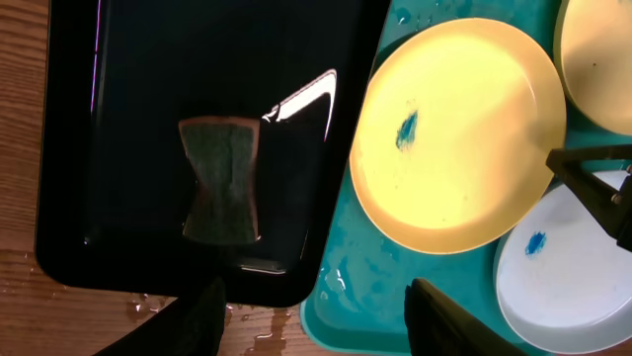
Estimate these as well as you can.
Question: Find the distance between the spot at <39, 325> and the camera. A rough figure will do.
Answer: Looks like 10 in.

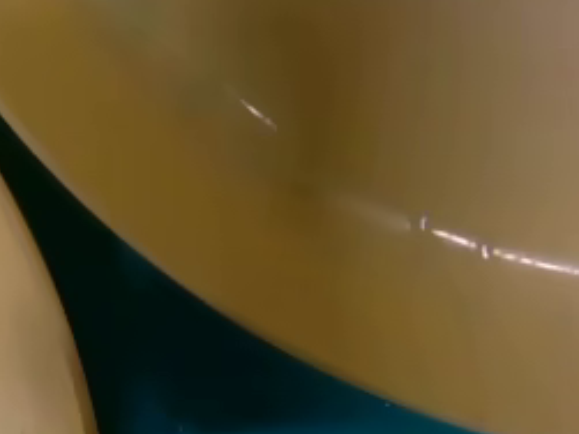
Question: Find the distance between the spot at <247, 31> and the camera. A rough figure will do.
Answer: Looks like 4 in.

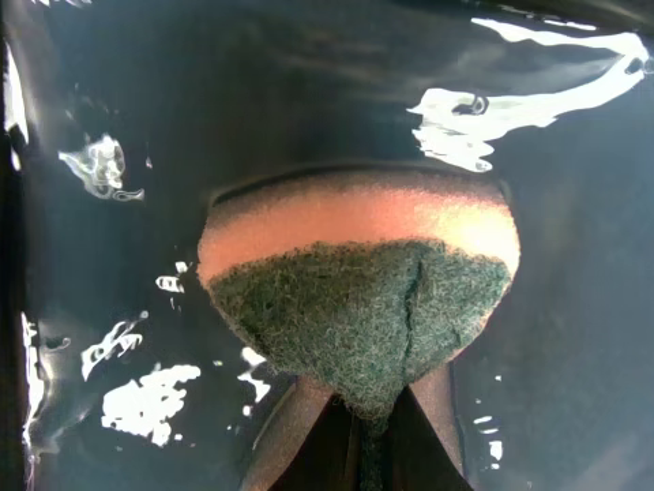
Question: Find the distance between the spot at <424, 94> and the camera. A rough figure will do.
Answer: Looks like 3 in.

